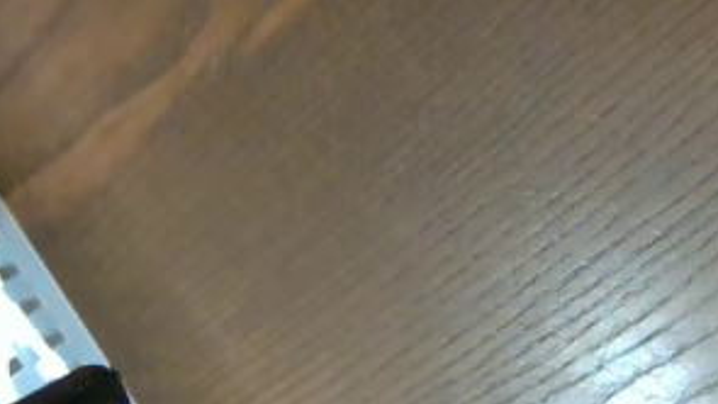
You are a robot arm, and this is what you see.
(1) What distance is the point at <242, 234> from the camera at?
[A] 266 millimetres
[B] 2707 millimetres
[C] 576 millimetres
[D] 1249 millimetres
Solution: A
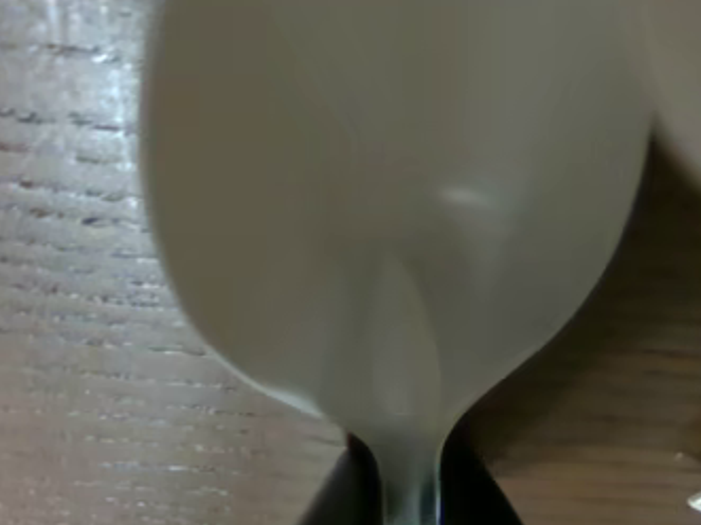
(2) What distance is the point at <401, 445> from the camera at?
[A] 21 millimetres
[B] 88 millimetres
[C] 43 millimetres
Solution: B
